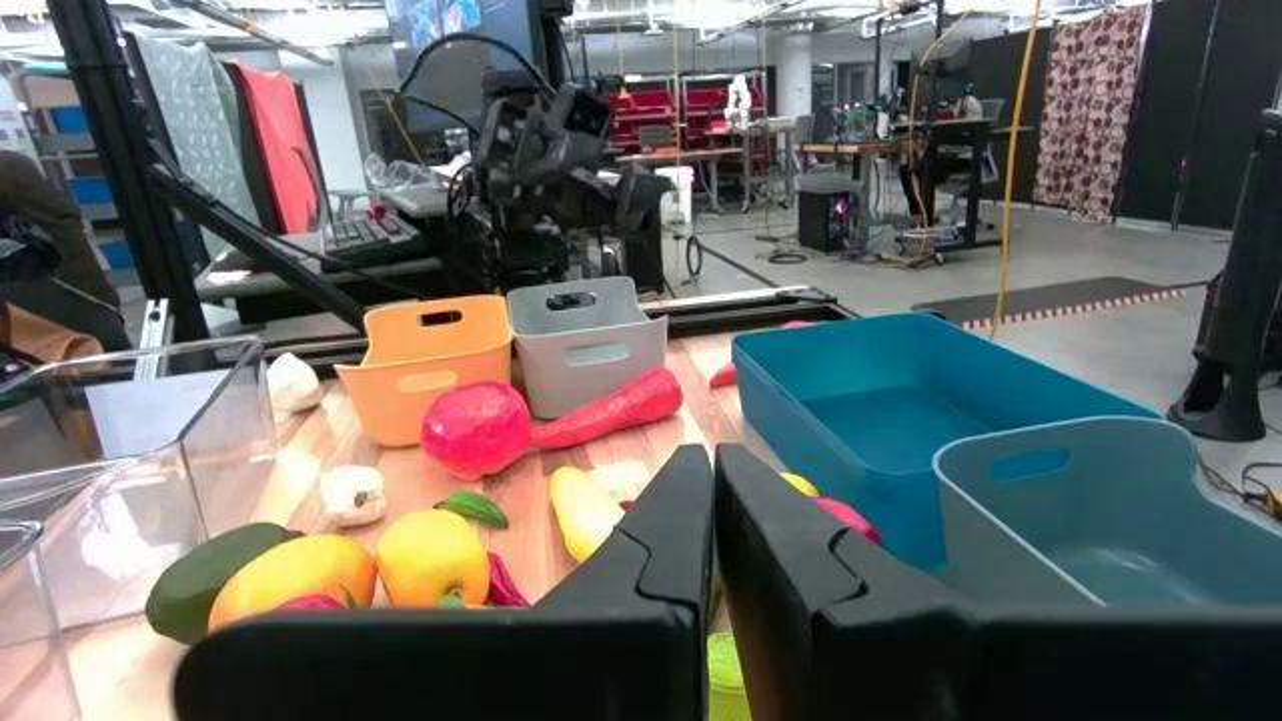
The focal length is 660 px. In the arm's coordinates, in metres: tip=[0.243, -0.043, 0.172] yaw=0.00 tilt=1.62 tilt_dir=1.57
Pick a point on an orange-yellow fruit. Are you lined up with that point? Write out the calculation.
Orange-yellow fruit: pixel (433, 561)
Where the gripper would land if lowered vertically: below the picture
Error right in the picture ≈ -0.127 m
Error up in the picture ≈ 0.180 m
Picture right, in the arm's axes = (cos(yaw), sin(yaw)) = (cos(0.00), sin(0.00)) = (1.000, 0.000)
Picture up, in the arm's axes = (-sin(yaw), cos(yaw)) = (0.000, 1.000)
Move = error right × picture right + error up × picture up = -0.127 × (1.000, 0.000) + 0.180 × (0.000, 1.000) = (-0.127, 0.180) m
Goal = tip + move = (0.243, -0.043) + (-0.127, 0.180) = (0.116, 0.137) m
Distance to move = √((-0.127)² + 0.180²) = 0.220 m
Lined up (within 0.02 m)? 0.220 ≥ 0.02, so no
